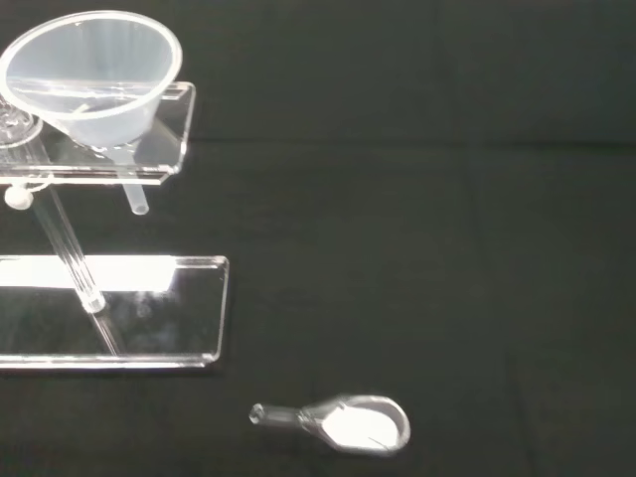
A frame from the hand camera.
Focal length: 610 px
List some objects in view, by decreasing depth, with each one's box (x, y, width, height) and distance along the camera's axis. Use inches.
1. clear acrylic stand: [0, 82, 229, 288], 18.8 in
2. clear glass tube: [249, 404, 62, 25], 16.7 in
3. clear plastic scoop: [249, 396, 161, 59], 16.3 in
4. clear glass tube: [33, 186, 73, 127], 15.1 in
5. white plastic funnel: [0, 11, 182, 136], 13.1 in

